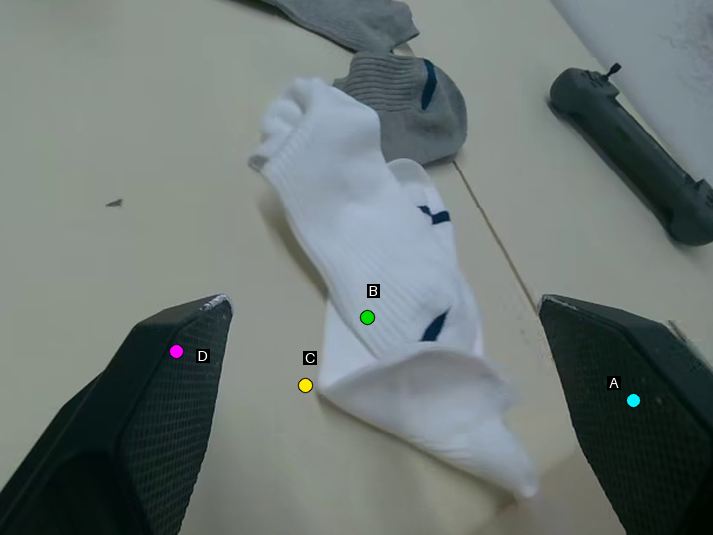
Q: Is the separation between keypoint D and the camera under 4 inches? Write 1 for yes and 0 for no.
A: 1
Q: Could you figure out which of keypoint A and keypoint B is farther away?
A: Keypoint B
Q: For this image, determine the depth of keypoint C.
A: Roughly 7.6 inches
